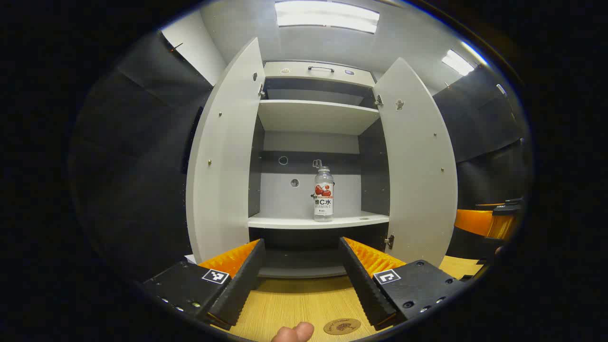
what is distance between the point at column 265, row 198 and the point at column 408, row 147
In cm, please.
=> 60.7 cm
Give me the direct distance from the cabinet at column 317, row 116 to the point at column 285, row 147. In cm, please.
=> 22.5 cm
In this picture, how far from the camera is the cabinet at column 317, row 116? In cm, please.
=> 57.5 cm
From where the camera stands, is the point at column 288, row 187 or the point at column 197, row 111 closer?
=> the point at column 288, row 187
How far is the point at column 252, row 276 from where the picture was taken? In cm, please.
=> 9.4 cm
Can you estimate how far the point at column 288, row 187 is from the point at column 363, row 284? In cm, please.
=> 62.4 cm
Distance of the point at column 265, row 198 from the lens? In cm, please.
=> 66.7 cm
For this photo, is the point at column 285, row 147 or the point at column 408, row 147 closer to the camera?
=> the point at column 408, row 147
